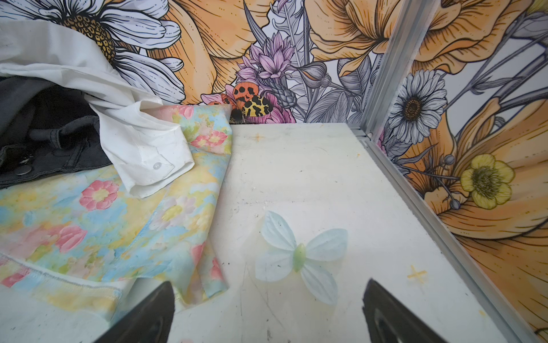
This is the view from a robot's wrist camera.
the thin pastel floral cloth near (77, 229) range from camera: 225 mm
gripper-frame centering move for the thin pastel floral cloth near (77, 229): 223 mm left and 60 mm down
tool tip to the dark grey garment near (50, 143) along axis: 229 mm
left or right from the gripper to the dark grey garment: left
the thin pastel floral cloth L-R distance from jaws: 223 mm left
